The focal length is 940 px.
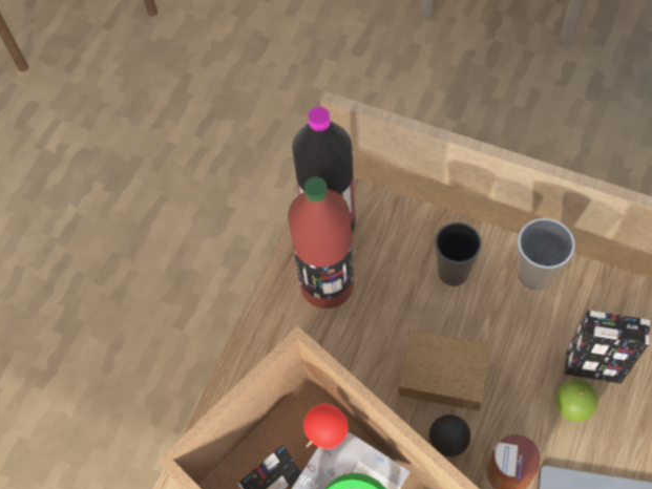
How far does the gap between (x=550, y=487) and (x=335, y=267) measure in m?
0.446

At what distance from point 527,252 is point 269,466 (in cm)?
53.6

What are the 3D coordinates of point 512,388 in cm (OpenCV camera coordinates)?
(28.6, 22.1, 144.1)

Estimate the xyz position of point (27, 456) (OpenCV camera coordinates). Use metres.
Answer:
(-0.651, 0.465, 2.079)

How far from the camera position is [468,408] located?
1.428 metres

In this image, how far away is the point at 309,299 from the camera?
4.952ft

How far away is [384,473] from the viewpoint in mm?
1309

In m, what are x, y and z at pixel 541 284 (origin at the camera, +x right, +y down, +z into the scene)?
(0.341, 0.064, 1.487)

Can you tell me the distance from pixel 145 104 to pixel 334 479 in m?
1.490

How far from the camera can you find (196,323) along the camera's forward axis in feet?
7.227

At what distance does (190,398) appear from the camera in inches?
83.50

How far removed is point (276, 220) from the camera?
7.599ft

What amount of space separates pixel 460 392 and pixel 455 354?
0.201ft

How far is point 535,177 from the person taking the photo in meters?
1.512

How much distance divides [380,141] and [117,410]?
3.058 feet

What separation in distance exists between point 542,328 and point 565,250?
130mm

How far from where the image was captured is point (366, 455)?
4.317 ft

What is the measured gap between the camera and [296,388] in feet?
4.776
